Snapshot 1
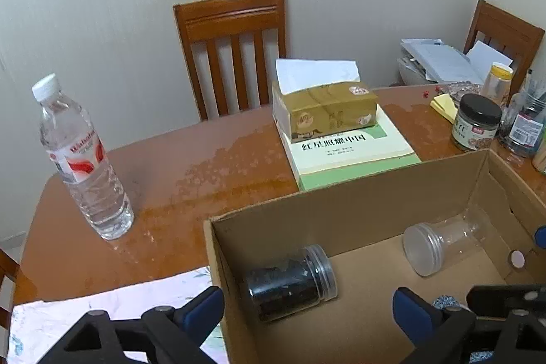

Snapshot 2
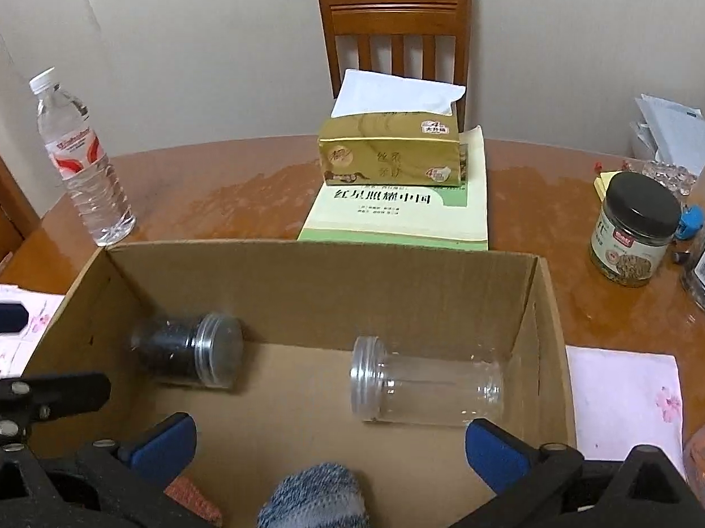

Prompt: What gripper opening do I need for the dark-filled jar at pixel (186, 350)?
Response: Maybe 4.9 centimetres.

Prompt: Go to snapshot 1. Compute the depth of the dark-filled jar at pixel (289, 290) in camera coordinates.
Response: Approximately 25.9 centimetres.

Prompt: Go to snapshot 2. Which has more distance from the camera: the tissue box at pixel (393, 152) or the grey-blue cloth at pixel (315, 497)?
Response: The tissue box, it's more distant.

